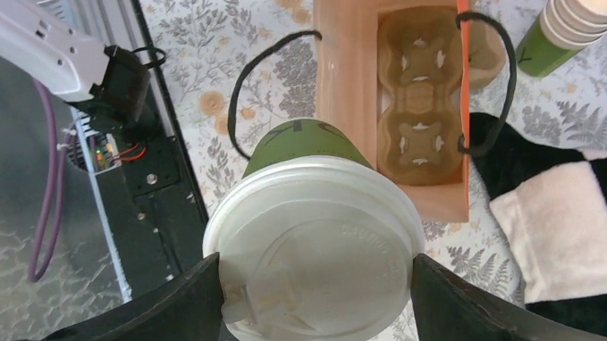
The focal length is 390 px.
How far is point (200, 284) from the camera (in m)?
0.116
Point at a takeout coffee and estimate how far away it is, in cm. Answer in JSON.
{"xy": [322, 218], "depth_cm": 13.3}
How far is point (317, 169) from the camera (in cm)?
13.0
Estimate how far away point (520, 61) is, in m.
0.588
